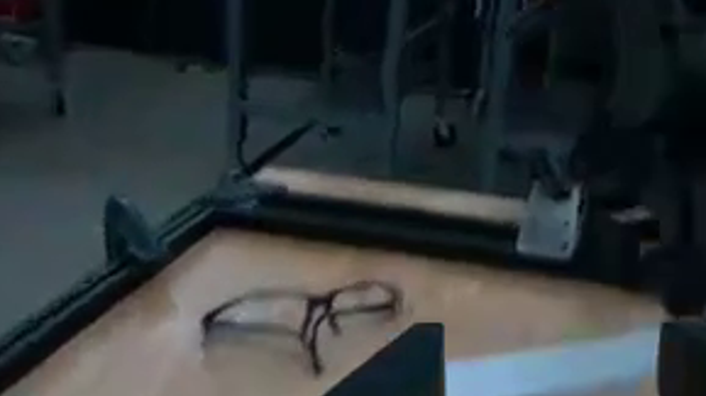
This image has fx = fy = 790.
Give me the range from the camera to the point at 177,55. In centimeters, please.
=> 492.4 centimeters
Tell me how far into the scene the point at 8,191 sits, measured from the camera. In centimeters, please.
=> 307.6 centimeters
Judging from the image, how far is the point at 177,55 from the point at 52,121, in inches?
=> 44.9 inches
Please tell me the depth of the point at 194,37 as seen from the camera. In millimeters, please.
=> 4853 millimeters
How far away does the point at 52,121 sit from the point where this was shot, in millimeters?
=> 3955 millimeters
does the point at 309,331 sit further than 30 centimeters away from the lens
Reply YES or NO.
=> YES
